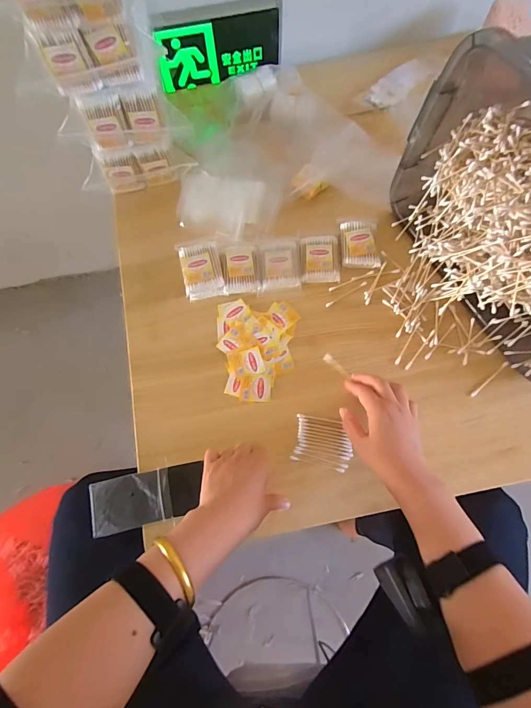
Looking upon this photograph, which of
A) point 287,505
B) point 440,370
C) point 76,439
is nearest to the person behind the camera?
point 287,505

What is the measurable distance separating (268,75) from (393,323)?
0.481m

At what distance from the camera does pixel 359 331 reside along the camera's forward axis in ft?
1.722

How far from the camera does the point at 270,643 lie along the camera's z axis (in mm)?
823

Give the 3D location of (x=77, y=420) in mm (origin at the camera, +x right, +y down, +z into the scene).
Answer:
(-585, 207, 1128)

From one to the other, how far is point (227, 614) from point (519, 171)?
1.009m

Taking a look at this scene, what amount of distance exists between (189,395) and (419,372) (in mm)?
320

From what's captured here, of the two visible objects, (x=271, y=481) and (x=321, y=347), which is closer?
(x=271, y=481)

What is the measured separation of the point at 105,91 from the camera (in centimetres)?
48.4

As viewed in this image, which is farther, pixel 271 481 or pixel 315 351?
pixel 315 351

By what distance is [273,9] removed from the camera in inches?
23.61

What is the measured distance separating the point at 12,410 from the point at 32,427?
0.248 ft

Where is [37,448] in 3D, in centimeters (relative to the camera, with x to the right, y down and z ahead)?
(-66.5, 27.5, 106.0)

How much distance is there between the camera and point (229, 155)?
60.3 cm

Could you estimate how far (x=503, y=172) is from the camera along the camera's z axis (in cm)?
44.0

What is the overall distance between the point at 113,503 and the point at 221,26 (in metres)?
0.762

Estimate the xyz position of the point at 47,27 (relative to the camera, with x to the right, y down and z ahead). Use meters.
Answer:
(-0.248, -0.371, 0.412)

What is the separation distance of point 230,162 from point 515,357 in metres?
0.521

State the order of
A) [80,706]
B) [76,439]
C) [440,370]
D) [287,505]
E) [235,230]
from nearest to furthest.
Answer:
[80,706] < [287,505] < [440,370] < [235,230] < [76,439]

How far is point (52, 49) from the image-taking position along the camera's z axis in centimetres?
43.1

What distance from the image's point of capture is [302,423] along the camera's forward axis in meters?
0.488

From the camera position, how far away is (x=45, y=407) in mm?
1110

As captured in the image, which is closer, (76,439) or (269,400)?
(269,400)
